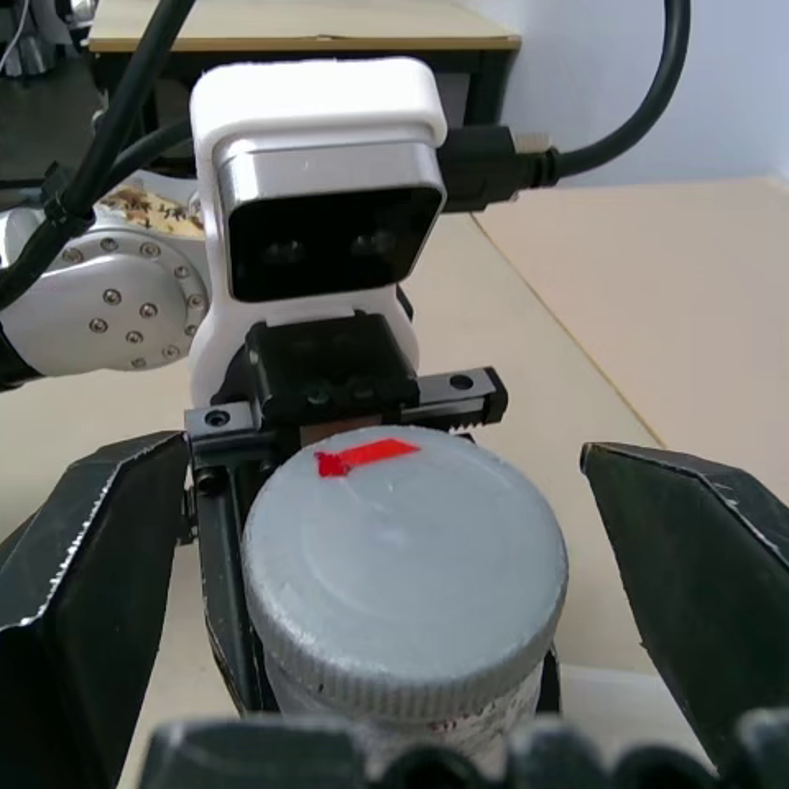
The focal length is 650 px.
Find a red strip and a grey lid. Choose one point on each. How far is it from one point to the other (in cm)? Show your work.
Red strip: at (336, 464), depth ~ 10.7 cm
Grey lid: at (408, 576), depth ~ 8.9 cm
Offset in the image plane ~ 1.7 cm
Depth offset = 10.7 - 8.9 = 1.8 cm
Straight-line distance = sqrt(offset in the image plane**2 + depth offset**2) = sqrt(1.7**2 + 1.8**2) = 2.5 cm
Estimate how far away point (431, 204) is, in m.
0.124
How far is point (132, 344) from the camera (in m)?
0.227
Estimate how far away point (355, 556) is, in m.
0.091
